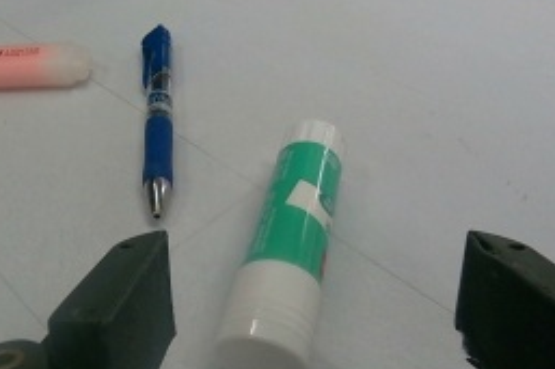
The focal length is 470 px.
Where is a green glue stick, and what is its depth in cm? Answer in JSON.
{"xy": [262, 346], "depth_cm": 11.8}
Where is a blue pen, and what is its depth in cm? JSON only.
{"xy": [158, 39], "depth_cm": 24.7}
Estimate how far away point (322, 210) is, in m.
0.151
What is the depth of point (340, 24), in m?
0.285
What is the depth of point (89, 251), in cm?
16.5
